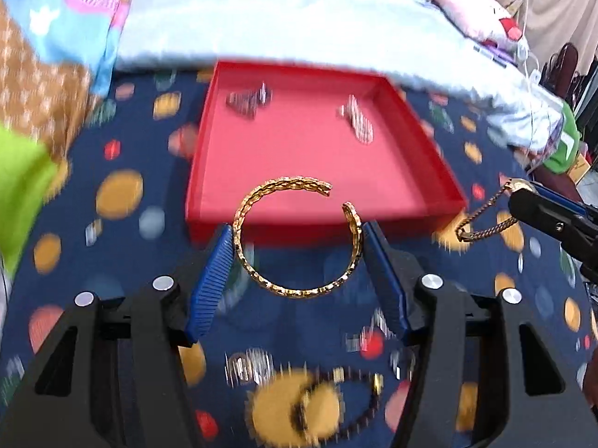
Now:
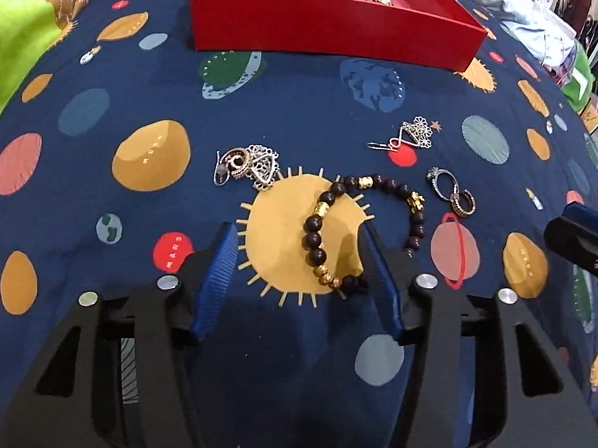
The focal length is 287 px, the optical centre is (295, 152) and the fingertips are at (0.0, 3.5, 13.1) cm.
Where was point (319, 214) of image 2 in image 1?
[303, 405]
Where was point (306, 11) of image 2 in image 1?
[295, 228]
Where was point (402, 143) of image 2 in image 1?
[372, 333]
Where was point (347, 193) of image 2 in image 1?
[324, 384]
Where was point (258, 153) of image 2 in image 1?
[257, 355]
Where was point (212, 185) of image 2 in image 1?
[224, 384]
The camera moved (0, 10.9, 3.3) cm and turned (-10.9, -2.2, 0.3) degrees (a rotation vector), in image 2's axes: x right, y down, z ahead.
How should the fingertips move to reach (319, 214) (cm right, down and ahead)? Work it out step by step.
Same point in image 1: (303, 405)
Lens distortion: too large to triangulate
Depth by eye ≈ 13.2 cm
Right of the camera = (x − centre x) × depth ÷ focal length = (319 − 295) × 13.2 ÷ 287 = 1.1 cm
Down from the camera = (y − centre y) × depth ÷ focal length = (214 − 152) × 13.2 ÷ 287 = 2.9 cm
From the fingertips = (right, down, depth) − fingertips = (1.1, 2.9, 13.2) − (0.0, 3.5, 13.1) = (1.1, -0.6, 0.1) cm
Between the fingers? yes
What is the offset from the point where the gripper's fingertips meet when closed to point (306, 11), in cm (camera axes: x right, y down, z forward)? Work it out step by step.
Same point in image 1: (295, 228)
Lens distortion: too large to triangulate
Depth by eye ≈ 17.6 cm
Right of the camera ≈ 0.7 cm
Down from the camera ≈ -9.5 cm
From the fingertips = (right, down, depth) − fingertips = (0.7, -9.5, 17.6) − (0.0, 3.5, 13.1) = (0.7, -13.0, 4.5) cm
Between the fingers? no
